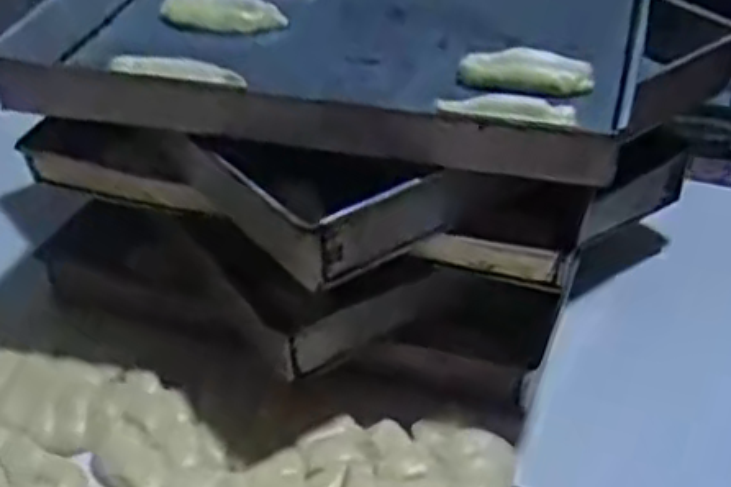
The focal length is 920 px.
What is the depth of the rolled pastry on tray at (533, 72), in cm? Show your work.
Endpoints: (458, 64), (594, 77)
Real size ≈ 10.2 cm
Size in the image = √((594 - 458)² + (77 - 64)²) = 137 px
Distance = focal length × real size / size in the image = 920 × 10.2 / 137 = 68.5 cm
